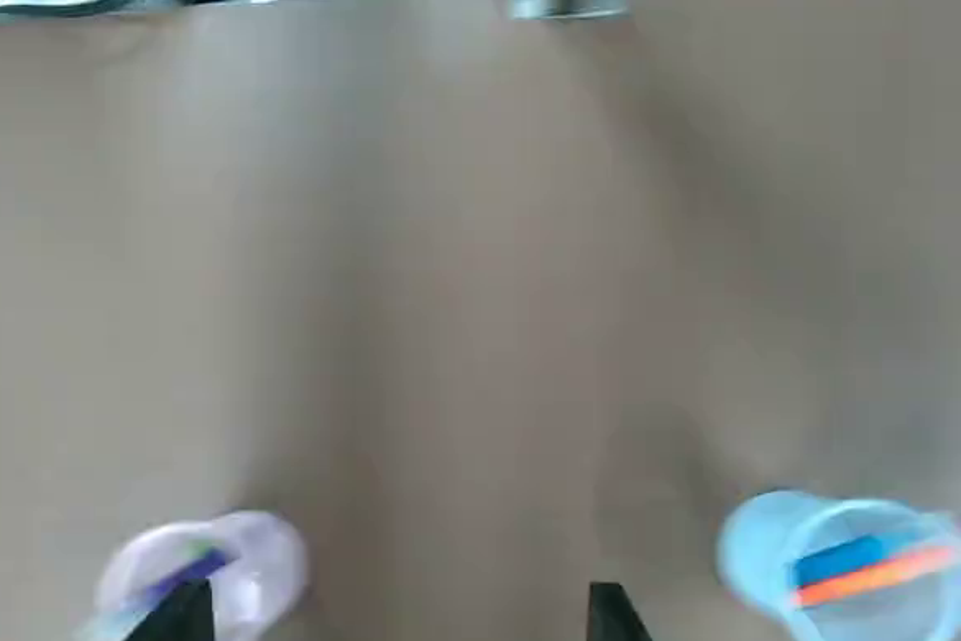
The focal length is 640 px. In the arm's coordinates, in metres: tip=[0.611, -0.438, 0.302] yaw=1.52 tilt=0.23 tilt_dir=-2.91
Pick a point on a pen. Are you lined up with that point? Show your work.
Pen: at (840, 557)
Spot straight below the gripper: (461, 494)
Offset right in the image ≈ 0.237 m
Offset up in the image ≈ -0.036 m
Image right, in the arm's axes = (cos(yaw), sin(yaw)) = (cos(1.52), sin(1.52)) = (0.051, 0.999)
Image up, in the arm's axes = (-sin(yaw), cos(yaw)) = (-0.999, 0.051)
Move = offset right × image right + offset up × image up = 0.237 × (0.051, 0.999) + (-0.036) × (-0.999, 0.051) = (0.048, 0.235) m
New position = tip + move = (0.611, -0.438) + (0.048, 0.235) = (0.659, -0.203) m
Distance to move = √(0.048² + 0.235²) = 0.240 m
Lined up (within 0.02 m)? 0.240 ≥ 0.02, so no
